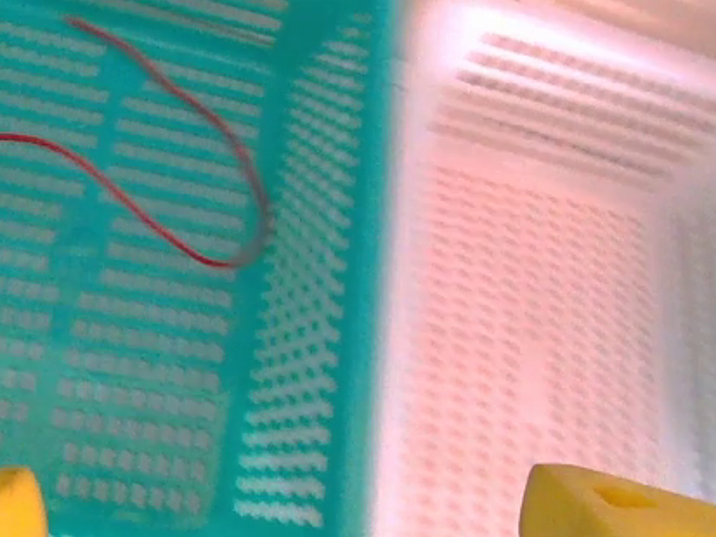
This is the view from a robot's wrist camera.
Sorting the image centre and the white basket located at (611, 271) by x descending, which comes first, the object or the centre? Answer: the object
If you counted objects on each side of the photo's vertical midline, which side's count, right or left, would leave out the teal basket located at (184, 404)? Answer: right
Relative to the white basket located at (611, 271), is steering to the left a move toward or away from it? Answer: away from
